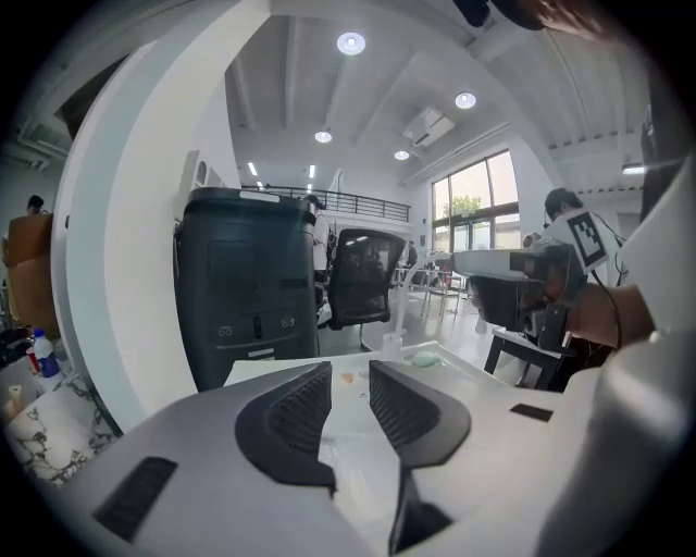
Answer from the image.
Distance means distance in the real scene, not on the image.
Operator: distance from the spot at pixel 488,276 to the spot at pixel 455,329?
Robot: approx 2518 mm
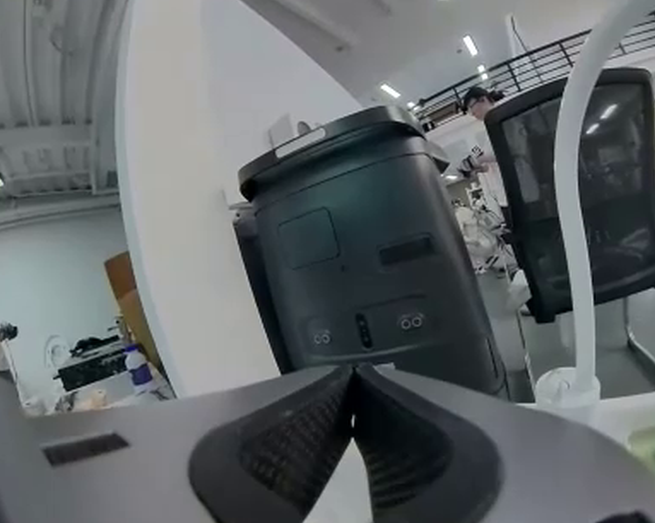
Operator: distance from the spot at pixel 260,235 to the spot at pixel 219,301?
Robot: approx 214 mm
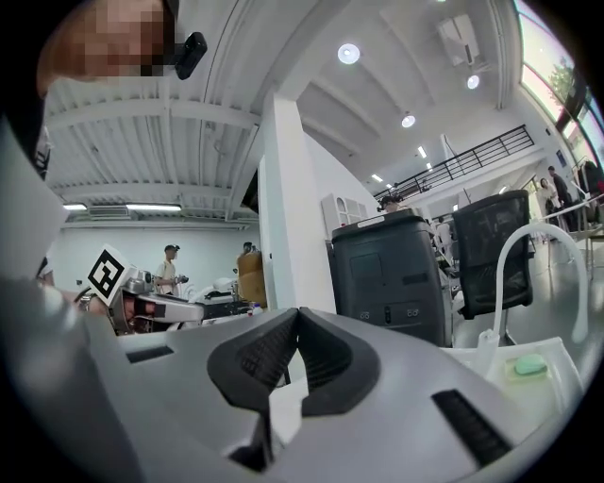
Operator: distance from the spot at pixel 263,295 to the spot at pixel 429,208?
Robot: approx 5389 mm
